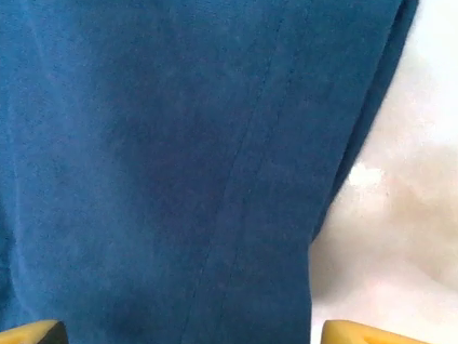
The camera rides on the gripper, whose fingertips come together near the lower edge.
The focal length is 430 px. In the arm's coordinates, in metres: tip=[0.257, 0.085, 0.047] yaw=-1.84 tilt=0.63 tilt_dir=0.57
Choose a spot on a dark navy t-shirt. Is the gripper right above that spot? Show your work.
Dark navy t-shirt: at (116, 111)
Going straight down, the gripper lands at: (219, 321)
Gap right in the image ~ -0.029 m
Gap up in the image ~ 0.053 m
Image right, in the arm's axes = (cos(yaw), sin(yaw)) = (cos(-1.84), sin(-1.84)) = (-0.266, -0.964)
Image up, in the arm's axes = (-sin(yaw), cos(yaw)) = (0.964, -0.266)
Move = gap right * image right + gap up * image up = -0.029 * (-0.266, -0.964) + 0.053 * (0.964, -0.266) = (0.059, 0.014) m
Goal = tip + move = (0.257, 0.085) + (0.059, 0.014) = (0.316, 0.099) m
Length of the move = sqrt(0.059**2 + 0.014**2) = 0.061 m
Lined up (within 0.02 m)? 0.061 >= 0.02, so no
